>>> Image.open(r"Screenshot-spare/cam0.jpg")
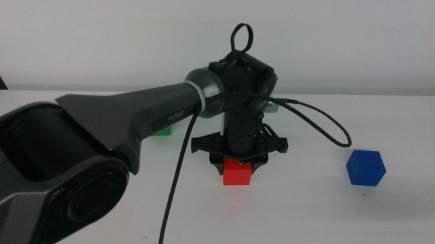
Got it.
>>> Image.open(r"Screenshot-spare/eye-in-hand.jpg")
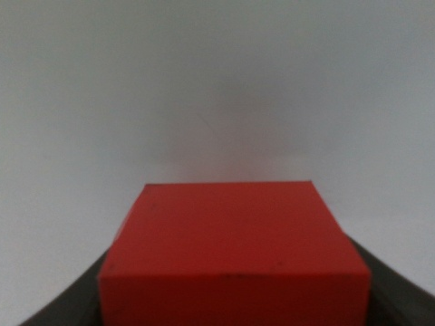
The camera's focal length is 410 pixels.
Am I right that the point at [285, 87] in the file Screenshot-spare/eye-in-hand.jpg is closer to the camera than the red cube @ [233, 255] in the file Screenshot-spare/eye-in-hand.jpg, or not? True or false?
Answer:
false
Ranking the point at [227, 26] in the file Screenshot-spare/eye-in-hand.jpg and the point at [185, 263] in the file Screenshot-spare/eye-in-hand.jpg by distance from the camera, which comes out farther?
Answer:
point at [227, 26] in the file Screenshot-spare/eye-in-hand.jpg
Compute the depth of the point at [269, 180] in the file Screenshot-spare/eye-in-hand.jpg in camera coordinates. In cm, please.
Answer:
14.6
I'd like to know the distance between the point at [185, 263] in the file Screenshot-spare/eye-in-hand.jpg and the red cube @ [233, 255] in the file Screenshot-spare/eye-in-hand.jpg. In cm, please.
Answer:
1.0
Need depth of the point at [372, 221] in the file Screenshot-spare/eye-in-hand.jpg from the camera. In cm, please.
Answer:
15.0
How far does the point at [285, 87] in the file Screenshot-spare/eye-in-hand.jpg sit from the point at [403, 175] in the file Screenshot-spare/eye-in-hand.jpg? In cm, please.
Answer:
5.2
